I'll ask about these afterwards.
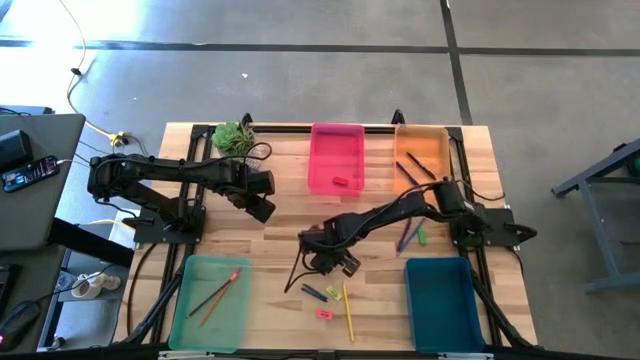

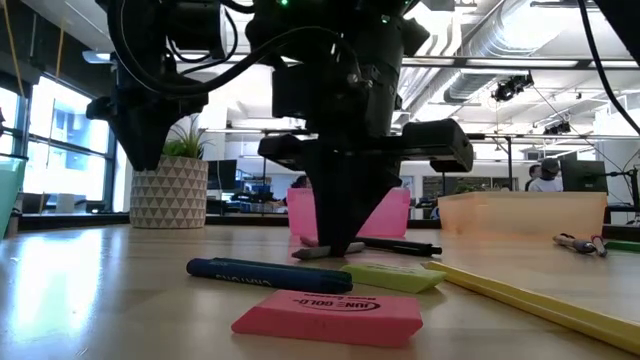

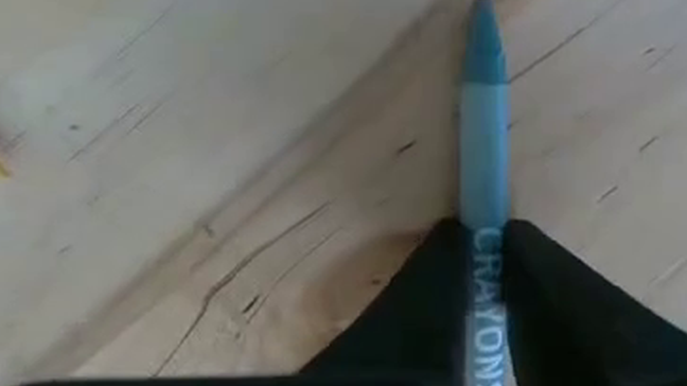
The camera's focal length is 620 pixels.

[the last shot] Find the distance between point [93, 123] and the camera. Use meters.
I'd say 0.101 meters.

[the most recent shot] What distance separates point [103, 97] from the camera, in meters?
0.100 meters.

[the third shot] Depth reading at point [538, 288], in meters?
Roughly 0.079 meters.

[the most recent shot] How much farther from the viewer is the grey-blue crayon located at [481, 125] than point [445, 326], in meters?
It's 0.025 meters farther away.

